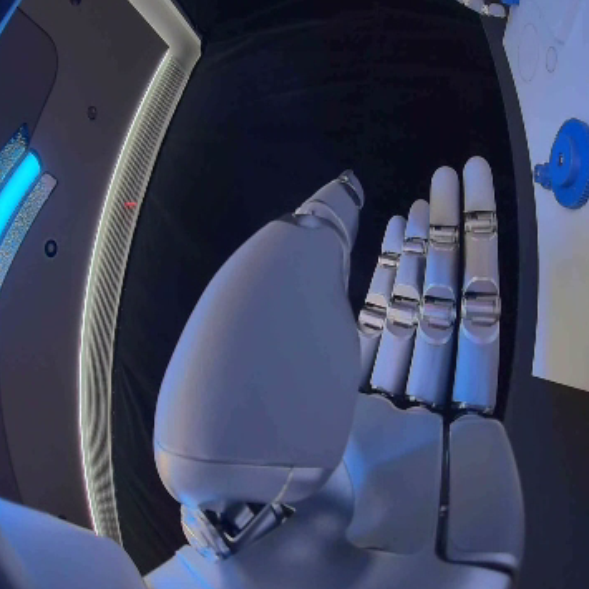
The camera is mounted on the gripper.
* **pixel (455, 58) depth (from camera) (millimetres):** 464
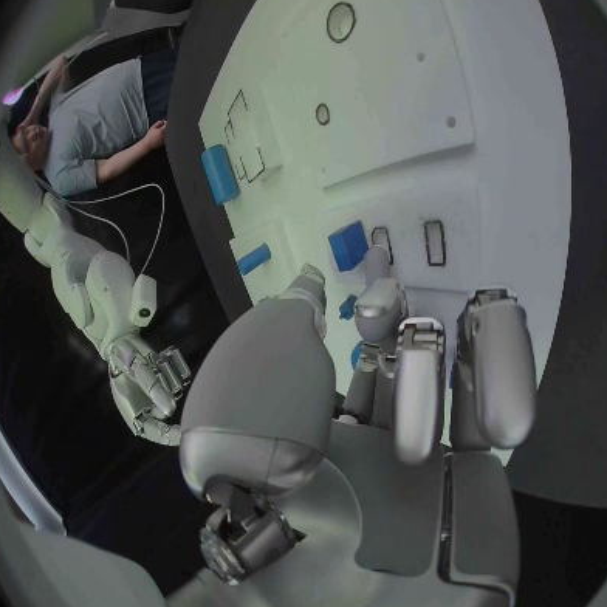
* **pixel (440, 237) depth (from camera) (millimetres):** 100
